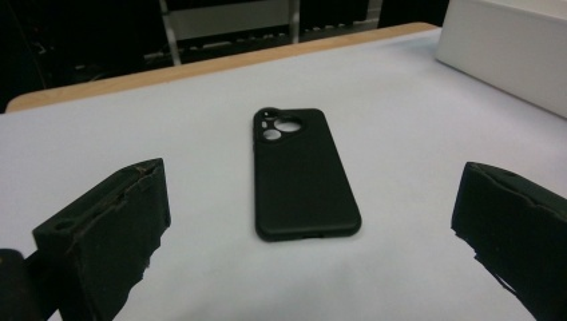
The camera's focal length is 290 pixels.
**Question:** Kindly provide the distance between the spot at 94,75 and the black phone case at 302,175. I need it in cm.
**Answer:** 194.0

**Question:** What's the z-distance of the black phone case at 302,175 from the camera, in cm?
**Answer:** 24.4

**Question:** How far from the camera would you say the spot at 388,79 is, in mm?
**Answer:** 404

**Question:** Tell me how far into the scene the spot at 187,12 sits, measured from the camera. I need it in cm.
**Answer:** 152.3

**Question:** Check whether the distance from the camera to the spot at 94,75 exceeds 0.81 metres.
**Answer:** yes

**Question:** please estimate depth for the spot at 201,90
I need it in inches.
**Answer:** 14.7

